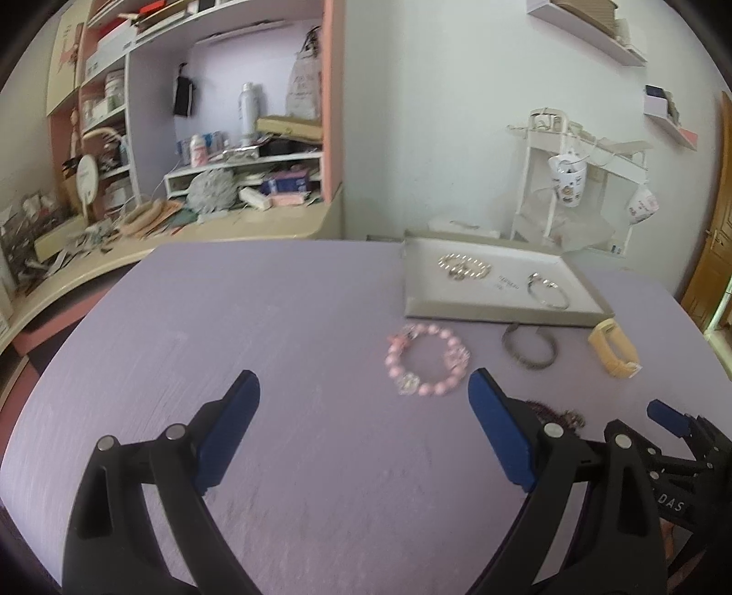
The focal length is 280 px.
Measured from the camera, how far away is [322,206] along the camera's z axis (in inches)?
24.53

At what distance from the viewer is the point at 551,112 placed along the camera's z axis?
49.4 centimetres

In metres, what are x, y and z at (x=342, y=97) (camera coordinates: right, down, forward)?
(-0.064, -0.595, 0.674)

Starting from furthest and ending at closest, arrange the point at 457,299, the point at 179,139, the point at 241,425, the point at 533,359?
the point at 179,139
the point at 457,299
the point at 533,359
the point at 241,425

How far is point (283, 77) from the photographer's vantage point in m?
0.621

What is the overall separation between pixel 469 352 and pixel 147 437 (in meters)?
0.311

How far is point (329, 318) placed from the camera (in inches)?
11.70

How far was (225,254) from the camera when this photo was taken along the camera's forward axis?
412 mm

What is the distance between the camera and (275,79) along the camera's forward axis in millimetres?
624

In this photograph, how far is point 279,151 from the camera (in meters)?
0.595

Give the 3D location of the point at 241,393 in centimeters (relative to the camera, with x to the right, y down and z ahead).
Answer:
(-4.3, 3.3, 8.8)

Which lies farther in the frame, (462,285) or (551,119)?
(551,119)

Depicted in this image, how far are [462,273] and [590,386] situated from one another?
229 mm

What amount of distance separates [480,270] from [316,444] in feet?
1.059

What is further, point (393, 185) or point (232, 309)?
point (393, 185)

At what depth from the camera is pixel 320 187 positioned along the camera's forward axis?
0.665m

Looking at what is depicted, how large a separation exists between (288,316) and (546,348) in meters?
0.288

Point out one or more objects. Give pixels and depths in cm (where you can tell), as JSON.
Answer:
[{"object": "dark metal bangle", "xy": [529, 350]}, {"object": "pearl bracelet", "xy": [465, 266]}, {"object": "grey tray", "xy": [499, 316], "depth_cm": 28.6}, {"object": "pink bead bracelet", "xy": [428, 359]}, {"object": "yellow watch", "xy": [613, 348]}, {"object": "silver bangle", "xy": [549, 293]}]
